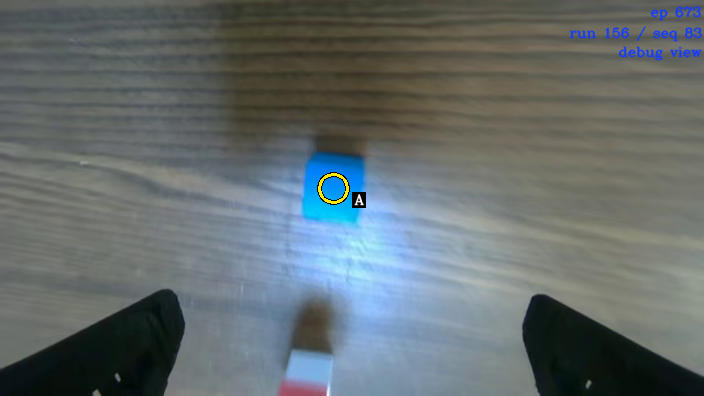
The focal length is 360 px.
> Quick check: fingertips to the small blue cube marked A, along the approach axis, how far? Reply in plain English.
Roughly 6.9 cm.
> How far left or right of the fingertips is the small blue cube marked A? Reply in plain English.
Estimate: 0.9 cm to the left.
